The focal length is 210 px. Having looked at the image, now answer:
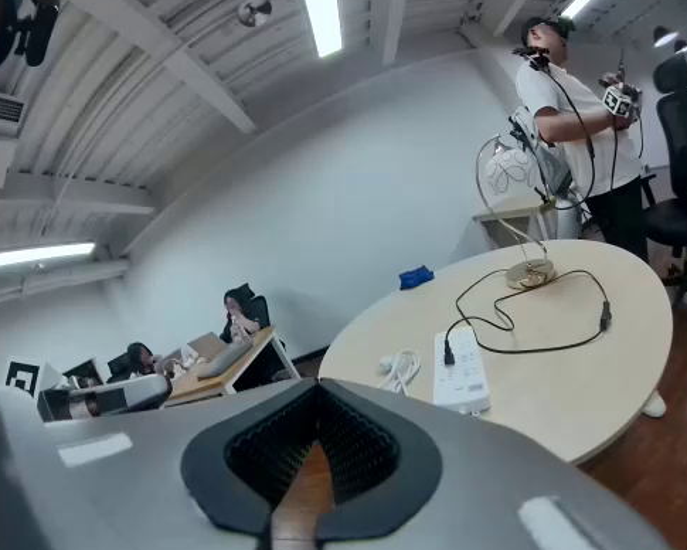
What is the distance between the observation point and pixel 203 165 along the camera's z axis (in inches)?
67.80

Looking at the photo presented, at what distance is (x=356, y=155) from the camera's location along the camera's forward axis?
1757mm

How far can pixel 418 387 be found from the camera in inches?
14.29

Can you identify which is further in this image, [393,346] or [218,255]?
[218,255]

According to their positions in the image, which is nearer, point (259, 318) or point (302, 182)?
point (259, 318)

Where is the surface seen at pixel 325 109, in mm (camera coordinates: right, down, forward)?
(-145, -1531, 1702)

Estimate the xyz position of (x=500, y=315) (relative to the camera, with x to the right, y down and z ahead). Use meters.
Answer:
(0.370, 0.092, 0.443)

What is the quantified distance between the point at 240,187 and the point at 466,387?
211.6 cm

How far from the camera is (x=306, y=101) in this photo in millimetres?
1676

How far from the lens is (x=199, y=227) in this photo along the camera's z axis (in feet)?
5.878

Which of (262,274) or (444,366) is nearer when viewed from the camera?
(444,366)

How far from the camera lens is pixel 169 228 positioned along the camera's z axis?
1.771 m

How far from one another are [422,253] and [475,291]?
1300mm

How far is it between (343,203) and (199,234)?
1417mm

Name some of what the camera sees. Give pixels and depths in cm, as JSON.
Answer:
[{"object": "power strip", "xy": [462, 366], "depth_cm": 34.9}]

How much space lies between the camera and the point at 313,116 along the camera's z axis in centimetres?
170.9

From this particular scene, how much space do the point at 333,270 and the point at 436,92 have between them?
2041 mm

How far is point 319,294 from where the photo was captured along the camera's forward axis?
1.899 m
